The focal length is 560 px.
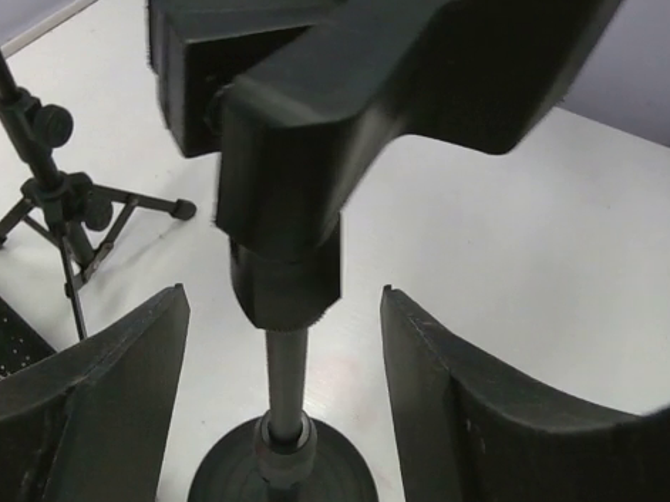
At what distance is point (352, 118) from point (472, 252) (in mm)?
398

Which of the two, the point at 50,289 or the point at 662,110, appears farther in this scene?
the point at 662,110

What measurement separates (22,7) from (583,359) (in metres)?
0.635

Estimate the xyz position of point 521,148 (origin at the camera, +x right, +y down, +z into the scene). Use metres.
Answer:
(0.172, -0.095, 0.521)

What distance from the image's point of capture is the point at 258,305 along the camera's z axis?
0.114 m

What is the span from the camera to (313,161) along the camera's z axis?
0.064m

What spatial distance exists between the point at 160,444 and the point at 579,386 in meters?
0.339

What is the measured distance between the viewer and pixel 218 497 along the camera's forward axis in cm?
31.4

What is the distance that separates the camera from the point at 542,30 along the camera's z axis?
8.9cm

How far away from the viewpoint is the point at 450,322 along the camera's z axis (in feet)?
1.336

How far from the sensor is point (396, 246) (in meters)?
0.443

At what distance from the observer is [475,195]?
1.583ft

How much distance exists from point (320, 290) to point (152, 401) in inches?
1.63

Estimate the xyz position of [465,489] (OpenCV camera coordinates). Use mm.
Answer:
(16, 29, 69)

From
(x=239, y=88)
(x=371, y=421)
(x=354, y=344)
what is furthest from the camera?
(x=354, y=344)

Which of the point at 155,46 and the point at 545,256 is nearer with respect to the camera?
the point at 155,46

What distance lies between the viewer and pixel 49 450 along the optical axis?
0.070 metres

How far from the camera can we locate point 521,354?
397mm

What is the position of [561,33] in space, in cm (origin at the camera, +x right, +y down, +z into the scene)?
(3.7, -3.5, 9.1)

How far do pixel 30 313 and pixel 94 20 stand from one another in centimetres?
37.0

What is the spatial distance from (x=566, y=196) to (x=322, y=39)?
0.469 m

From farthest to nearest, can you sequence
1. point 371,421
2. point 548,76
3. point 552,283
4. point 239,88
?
point 552,283, point 371,421, point 548,76, point 239,88

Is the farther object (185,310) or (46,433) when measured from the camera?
(185,310)
